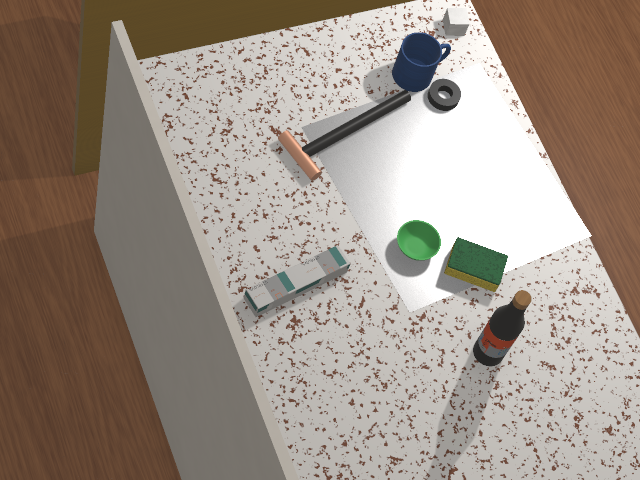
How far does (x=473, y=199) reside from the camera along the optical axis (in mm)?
3028

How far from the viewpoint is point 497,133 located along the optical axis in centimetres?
311.3

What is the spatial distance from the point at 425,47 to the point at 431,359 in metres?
0.673

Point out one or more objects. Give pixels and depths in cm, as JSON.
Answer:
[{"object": "mug", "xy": [418, 61], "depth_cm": 316.0}, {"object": "bottle", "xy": [502, 330], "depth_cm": 273.5}]

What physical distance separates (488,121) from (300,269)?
1.827 feet

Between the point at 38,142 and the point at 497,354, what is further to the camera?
the point at 38,142

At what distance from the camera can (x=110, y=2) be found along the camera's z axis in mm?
3139

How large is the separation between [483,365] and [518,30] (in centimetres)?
154.2

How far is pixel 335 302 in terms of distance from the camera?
2868 millimetres

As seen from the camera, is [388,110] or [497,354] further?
[388,110]

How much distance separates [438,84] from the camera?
3.123 metres

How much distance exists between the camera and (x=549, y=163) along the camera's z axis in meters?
3.101

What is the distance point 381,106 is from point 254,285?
49.6 cm

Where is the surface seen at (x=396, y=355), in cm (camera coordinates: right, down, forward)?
(14.2, 21.4, 283.7)

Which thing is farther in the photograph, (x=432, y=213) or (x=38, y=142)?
(x=38, y=142)

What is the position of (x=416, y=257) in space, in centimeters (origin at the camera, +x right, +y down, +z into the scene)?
(18.5, 3.4, 293.5)

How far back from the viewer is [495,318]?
2742 mm

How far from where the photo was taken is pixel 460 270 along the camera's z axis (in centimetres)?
290.6
